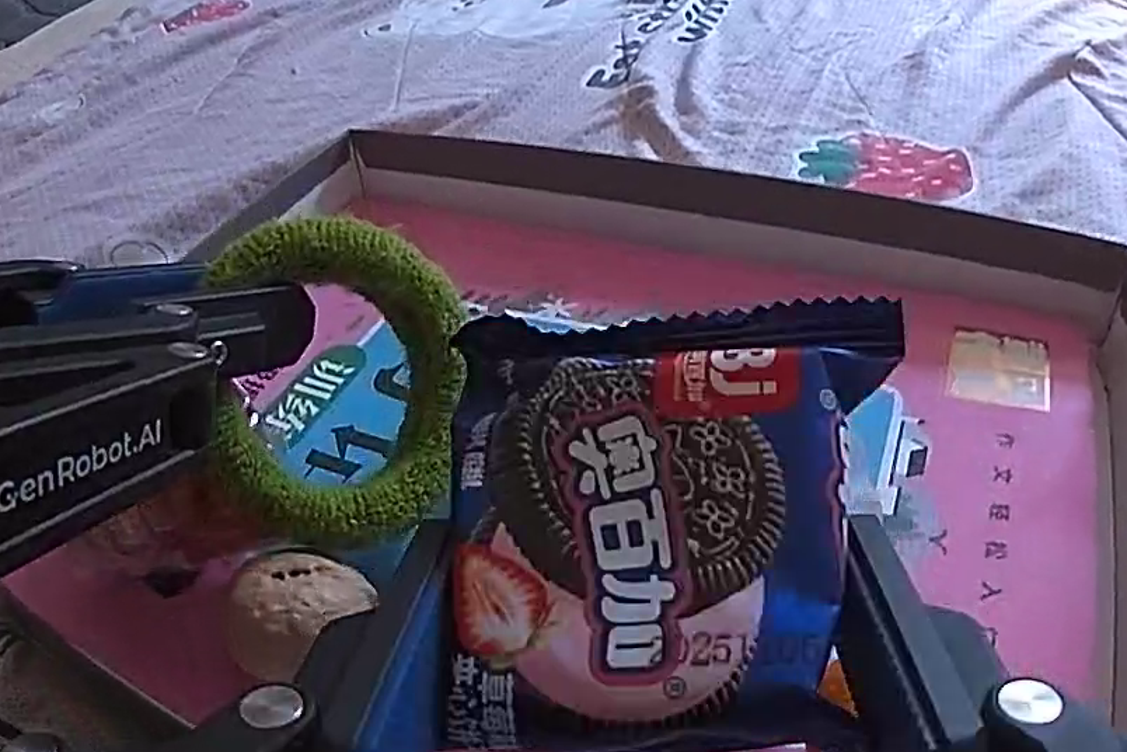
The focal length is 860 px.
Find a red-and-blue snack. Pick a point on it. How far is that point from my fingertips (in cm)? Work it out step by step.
Where the fingertips would meet: pixel (660, 554), depth ~ 12.9 cm
Red-and-blue snack: pixel (649, 522), depth ~ 10.3 cm
Ahead = object depth - fingertip depth = 10.3 - 12.9 = -2.6 cm
Right of the fingertips ~ -0.2 cm
Down from the fingertips ~ -1.1 cm
Straight-line distance = sqrt(ahead**2 + right**2 + down**2) = sqrt((-2.6)**2 + (-0.2)**2 + (-1.1)**2) = 2.8 cm
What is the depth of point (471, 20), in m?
0.478
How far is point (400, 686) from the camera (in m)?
0.082
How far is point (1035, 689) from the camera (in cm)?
7.6
